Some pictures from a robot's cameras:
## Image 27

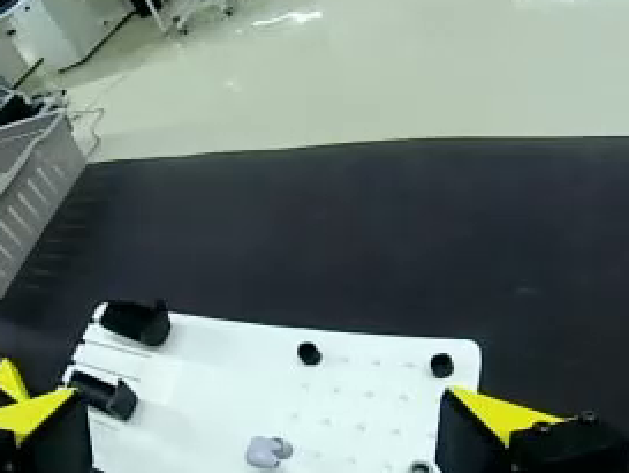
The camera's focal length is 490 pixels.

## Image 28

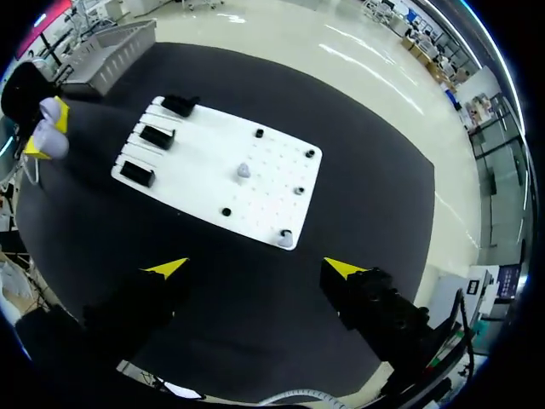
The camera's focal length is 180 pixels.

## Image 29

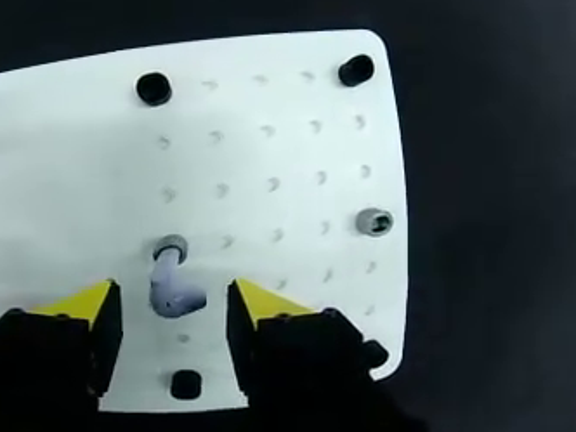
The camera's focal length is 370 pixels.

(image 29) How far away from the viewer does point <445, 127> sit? It's roughly 16.3 centimetres from the lens.
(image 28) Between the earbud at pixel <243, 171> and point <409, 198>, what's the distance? 34.7 centimetres
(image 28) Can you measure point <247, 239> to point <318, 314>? Around 16.2 centimetres.
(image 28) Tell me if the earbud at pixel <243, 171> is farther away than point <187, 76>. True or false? false
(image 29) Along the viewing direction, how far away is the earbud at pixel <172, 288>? Estimated at 10.9 centimetres.
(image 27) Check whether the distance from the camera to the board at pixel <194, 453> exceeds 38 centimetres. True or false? false
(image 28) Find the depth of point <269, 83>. Looks like 28.3 centimetres.
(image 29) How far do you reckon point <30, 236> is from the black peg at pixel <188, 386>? Roughly 8.9 centimetres in a straight line.
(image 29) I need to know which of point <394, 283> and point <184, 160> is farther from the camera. It would be point <394, 283>.
